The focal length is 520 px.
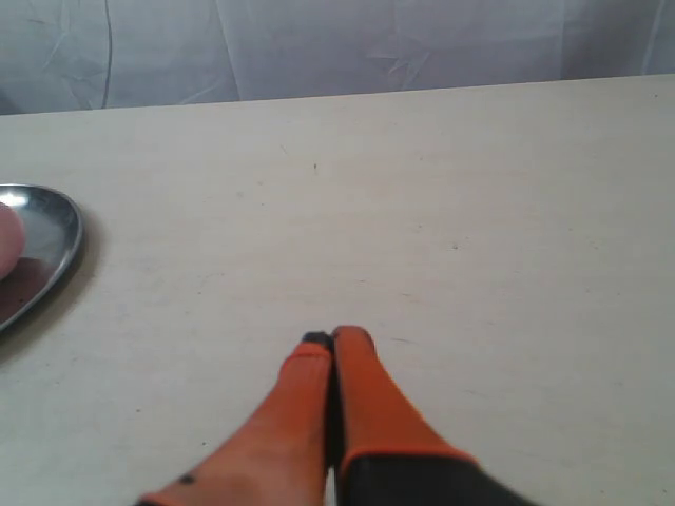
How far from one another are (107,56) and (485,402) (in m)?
0.75

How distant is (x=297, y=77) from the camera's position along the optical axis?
0.78 metres

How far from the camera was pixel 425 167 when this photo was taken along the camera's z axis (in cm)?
50.9

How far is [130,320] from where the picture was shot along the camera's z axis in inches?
14.77

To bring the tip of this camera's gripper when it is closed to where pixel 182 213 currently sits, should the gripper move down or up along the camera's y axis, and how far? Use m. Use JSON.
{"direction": "up", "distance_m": 0.048}

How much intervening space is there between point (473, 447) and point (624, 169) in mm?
321

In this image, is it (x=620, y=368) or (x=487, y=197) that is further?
(x=487, y=197)

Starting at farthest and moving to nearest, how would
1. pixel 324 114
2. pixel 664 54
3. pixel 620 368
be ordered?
pixel 664 54 → pixel 324 114 → pixel 620 368

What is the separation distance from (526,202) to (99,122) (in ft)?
1.73

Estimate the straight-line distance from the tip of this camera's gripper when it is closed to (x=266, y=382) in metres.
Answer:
0.21

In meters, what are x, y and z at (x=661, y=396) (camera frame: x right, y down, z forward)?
(0.181, 0.092, 0.291)

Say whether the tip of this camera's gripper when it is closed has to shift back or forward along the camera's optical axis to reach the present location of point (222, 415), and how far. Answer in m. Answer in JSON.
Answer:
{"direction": "forward", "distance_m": 0.185}

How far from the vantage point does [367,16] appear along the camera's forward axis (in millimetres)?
716

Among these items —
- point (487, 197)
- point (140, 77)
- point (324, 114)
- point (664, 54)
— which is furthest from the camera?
point (140, 77)

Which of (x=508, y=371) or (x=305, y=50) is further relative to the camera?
(x=305, y=50)

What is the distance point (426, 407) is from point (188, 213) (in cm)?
28.8

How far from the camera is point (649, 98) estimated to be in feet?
1.91

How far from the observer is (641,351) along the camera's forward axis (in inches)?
12.43

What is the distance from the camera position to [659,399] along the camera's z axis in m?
0.29

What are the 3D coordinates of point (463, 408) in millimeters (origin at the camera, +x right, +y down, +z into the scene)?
(72, 101, 296)

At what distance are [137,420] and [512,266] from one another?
0.892ft

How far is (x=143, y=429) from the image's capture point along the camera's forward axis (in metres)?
0.30

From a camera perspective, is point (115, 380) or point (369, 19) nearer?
point (115, 380)

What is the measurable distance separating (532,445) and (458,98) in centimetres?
45.0

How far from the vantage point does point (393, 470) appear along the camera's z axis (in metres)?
0.07

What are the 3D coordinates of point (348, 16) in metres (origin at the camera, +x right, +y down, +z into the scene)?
(0.017, -0.295, 0.718)

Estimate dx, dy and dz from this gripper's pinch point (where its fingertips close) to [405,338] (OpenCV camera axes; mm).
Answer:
(46, 39, 219)
